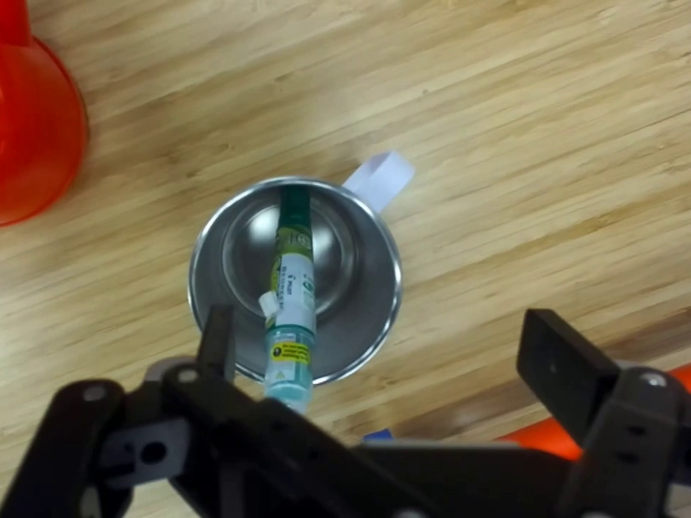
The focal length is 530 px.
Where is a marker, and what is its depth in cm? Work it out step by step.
Position in the image: (295, 288)
Edges: (259, 301), (314, 299)
Size in the image = √((314 − 259)² + (301 − 299)²) = 55 px
True size ≈ 2.4 cm
Depth = focal length × true size / size in the image = 530 × 2.4 / 55 = 23.1 cm
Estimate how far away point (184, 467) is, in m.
0.117
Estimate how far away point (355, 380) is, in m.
0.318
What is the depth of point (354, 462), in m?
0.082
